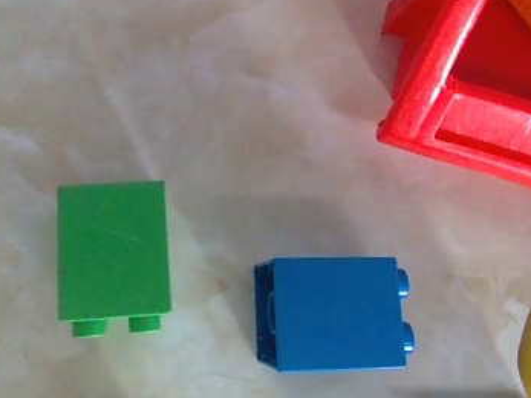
Query: Determine whether the green lego at 112,259 lies to the left or right of the gripper fingers in image coordinates.
A. right
B. left
Result: B.
Query: In the frame, are the gripper jaws left or right of the blue lego at 329,313?
A. right
B. left
Result: B.
Query: If the camera-carrying gripper advances 5 cm, do the fingertips stop short of the point even with the green lego at 112,259?
A. No
B. Yes
Result: B.
Query: Would the fingertips overshoot the blue lego at 329,313 if the gripper advanced 10 cm?
A. Yes
B. No
Result: A.
